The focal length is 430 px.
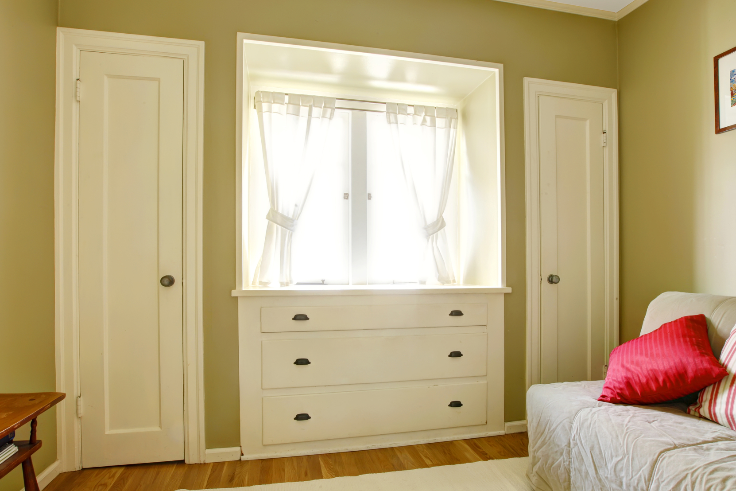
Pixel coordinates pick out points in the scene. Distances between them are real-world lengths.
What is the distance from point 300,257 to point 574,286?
1742mm

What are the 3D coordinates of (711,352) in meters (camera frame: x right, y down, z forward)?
(1.32, 0.41, 1.60)

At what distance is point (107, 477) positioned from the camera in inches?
78.5

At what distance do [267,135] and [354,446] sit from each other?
6.26 feet

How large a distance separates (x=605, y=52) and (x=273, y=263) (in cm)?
253

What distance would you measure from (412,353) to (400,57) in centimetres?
170

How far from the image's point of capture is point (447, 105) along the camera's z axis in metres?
3.09

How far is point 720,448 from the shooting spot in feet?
4.05

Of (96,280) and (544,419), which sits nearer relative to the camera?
(544,419)

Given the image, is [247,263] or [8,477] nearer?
[8,477]

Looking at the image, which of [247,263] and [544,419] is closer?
[544,419]

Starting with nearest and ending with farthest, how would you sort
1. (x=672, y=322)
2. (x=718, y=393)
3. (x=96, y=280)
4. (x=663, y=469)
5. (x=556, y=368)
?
(x=663, y=469) → (x=718, y=393) → (x=672, y=322) → (x=96, y=280) → (x=556, y=368)

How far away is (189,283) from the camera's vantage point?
2178mm

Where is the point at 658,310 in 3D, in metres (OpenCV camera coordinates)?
(1.37, 0.31, 1.98)

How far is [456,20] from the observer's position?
2587 millimetres

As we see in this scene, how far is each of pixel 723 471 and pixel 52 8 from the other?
3170 millimetres

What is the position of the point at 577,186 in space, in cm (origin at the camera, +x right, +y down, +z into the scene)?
(132, -37, 267)

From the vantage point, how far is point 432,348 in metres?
2.44

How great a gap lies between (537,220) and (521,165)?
35 cm

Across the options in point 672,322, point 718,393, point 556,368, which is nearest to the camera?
point 718,393

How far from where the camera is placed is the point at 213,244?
2223mm

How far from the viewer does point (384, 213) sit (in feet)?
9.61

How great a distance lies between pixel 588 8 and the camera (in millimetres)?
2733
